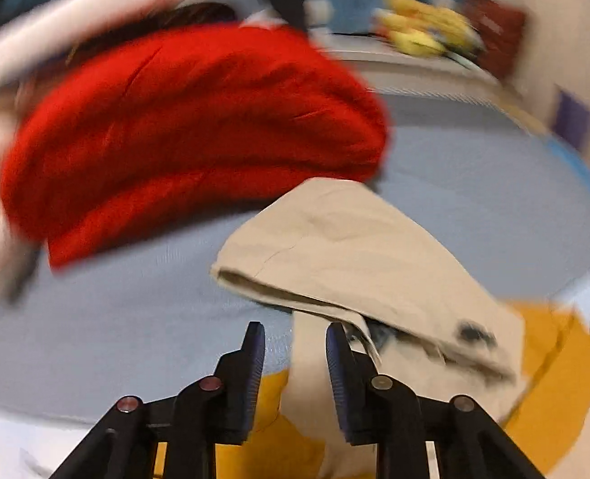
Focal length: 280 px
depth from camera for the spot at pixel (210, 58)
I need it in m. Just the number. Answer: 0.217
Camera distance of the spot at pixel (83, 331), in m? Just the number. Answer: 0.252
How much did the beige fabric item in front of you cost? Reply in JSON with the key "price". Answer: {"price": "can't tell from the photo"}
Camera-to-red quilt at (187, 133) range, in m? Just the number. Answer: 0.282
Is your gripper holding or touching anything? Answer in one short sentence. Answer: Your gripper's fingers are open and don't appear to be holding anything, though they are close to the beige and mustard-yellow fabric.
Which one is farther, camera-wise: the spot at pixel (169, 266) or the spot at pixel (91, 349)? Answer: spot at pixel (169, 266)
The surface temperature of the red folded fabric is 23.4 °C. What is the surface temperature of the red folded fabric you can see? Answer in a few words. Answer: 23.4 °C
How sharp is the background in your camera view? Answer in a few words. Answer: Blurry and out of focus.
